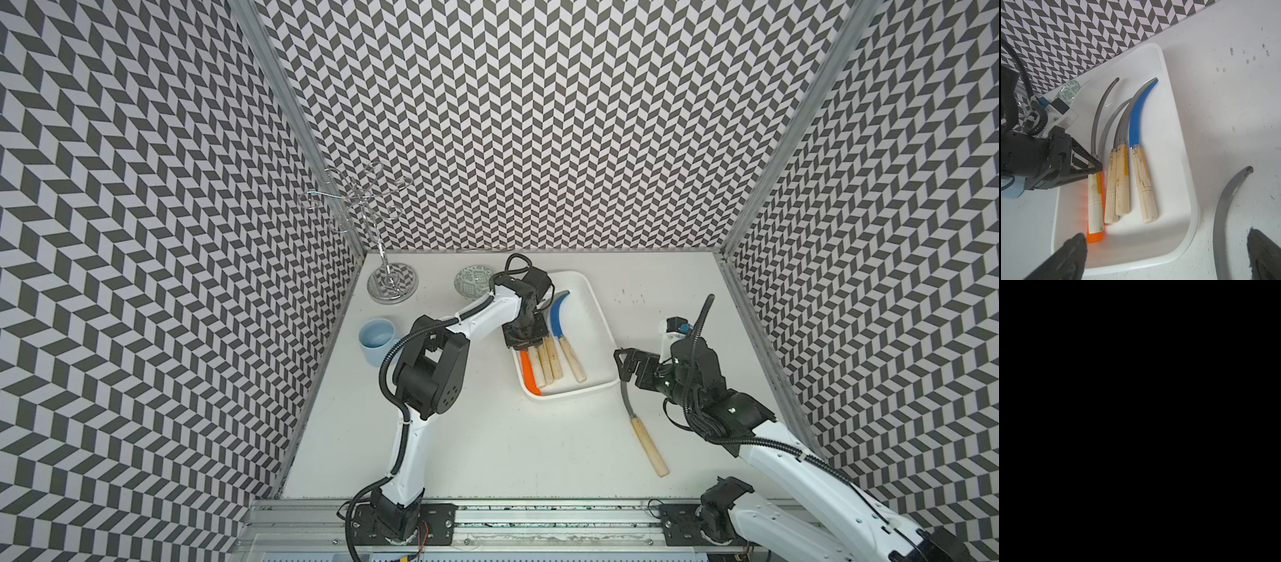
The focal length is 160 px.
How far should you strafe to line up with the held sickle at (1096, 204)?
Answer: Best guess: 11.3 centimetres to the left.
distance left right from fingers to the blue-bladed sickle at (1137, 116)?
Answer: 4.1 centimetres to the left, more or less.
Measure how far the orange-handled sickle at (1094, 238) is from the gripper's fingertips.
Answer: The fingertips are 23.7 centimetres from the orange-handled sickle at (1094, 238).
